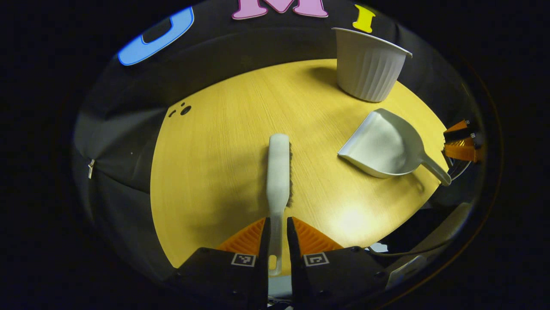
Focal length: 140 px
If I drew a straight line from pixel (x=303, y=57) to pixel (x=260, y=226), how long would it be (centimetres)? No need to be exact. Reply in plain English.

Approximately 68 centimetres.

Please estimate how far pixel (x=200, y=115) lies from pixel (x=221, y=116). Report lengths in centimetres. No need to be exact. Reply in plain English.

About 9 centimetres, straight-line.

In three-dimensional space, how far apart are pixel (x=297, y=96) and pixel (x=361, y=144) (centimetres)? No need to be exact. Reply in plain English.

~24 centimetres

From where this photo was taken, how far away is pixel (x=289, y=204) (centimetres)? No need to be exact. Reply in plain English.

Approximately 24 centimetres.

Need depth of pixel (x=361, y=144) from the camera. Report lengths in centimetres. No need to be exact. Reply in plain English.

Roughly 26 centimetres.

